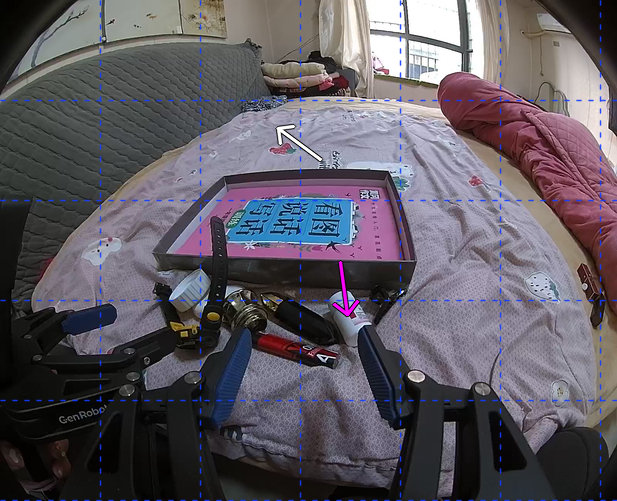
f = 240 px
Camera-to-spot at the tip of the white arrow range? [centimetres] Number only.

69.2

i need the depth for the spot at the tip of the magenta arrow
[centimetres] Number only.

19.5

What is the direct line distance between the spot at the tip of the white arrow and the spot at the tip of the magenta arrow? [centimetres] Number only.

72.6

